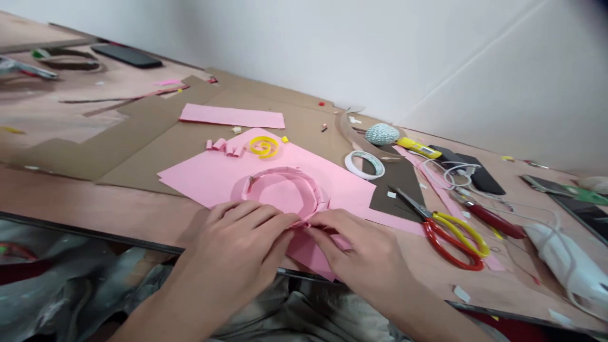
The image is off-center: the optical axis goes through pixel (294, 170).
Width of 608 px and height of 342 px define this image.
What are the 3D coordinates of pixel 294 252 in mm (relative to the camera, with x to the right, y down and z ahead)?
(0, 140, 193)

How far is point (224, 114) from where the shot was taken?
1.058 ft

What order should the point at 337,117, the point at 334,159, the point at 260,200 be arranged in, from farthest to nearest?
the point at 337,117 > the point at 334,159 > the point at 260,200

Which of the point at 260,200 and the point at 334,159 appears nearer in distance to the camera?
the point at 260,200

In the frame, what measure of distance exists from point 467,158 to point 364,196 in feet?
1.54

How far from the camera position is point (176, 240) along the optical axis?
176 mm

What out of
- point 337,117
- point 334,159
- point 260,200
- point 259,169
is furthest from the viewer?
point 337,117

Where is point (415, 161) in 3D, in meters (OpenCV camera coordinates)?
(0.329, -0.032, 0.407)

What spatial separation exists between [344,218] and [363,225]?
0.065 ft

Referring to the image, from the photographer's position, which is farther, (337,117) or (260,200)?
(337,117)

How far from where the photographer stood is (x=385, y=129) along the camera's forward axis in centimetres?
37.4

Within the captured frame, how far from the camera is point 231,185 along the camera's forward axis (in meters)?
0.23

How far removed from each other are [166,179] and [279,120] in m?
0.27

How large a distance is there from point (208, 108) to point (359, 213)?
0.41m

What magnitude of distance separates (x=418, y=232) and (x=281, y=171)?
0.28m

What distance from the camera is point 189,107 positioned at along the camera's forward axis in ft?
1.06

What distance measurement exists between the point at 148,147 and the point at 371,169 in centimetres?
42.5

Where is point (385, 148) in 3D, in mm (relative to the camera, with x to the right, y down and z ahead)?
(263, -83, 433)

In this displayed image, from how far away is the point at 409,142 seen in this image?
436 mm

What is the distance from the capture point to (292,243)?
7.82 inches

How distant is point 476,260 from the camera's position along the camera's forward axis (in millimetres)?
245

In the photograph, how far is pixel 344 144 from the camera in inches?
14.57
